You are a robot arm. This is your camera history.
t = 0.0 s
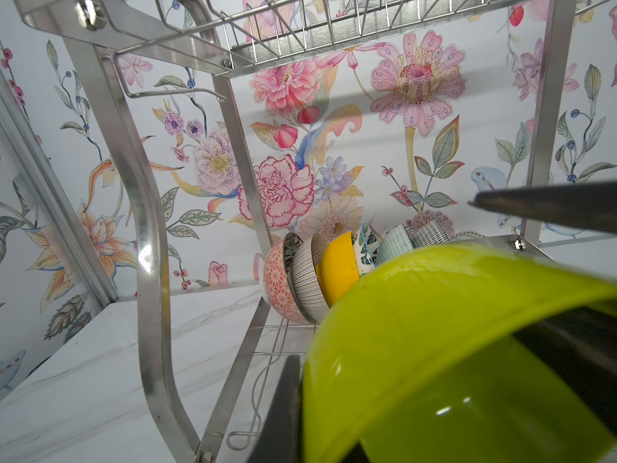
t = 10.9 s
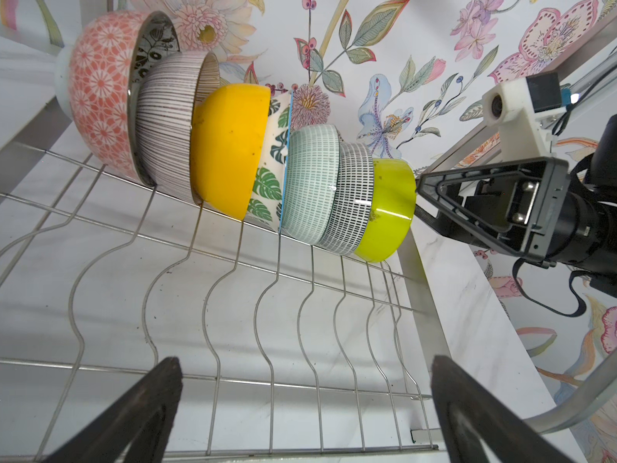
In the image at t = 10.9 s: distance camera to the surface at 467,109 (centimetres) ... 52
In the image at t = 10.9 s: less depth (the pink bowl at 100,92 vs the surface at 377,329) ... pink bowl at 100,92
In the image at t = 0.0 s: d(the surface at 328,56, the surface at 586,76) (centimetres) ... 40
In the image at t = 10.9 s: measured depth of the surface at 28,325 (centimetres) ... 16
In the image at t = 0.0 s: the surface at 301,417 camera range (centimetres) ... 7
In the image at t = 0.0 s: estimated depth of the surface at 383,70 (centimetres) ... 41
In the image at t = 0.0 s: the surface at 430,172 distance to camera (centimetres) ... 47
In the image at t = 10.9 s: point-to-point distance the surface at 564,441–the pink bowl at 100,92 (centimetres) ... 69
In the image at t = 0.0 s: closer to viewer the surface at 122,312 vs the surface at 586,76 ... surface at 586,76
